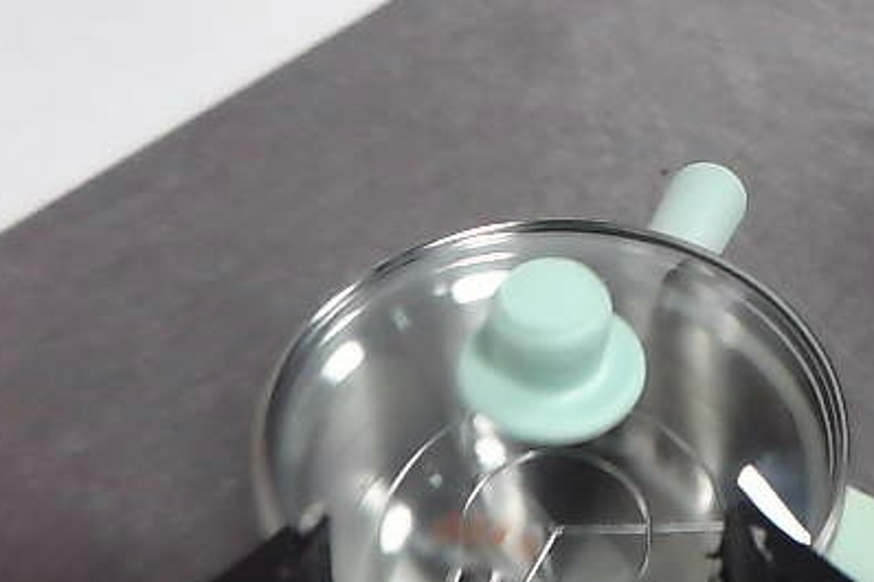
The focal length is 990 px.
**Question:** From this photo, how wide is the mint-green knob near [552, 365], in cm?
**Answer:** Around 4.3 centimetres, I'd say.

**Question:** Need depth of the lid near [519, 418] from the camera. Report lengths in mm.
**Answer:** I'd estimate 252 millimetres.

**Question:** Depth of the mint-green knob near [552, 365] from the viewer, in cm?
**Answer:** Close to 24.7 centimetres.

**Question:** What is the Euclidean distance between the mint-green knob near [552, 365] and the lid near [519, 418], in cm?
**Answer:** It's about 1.7 centimetres.

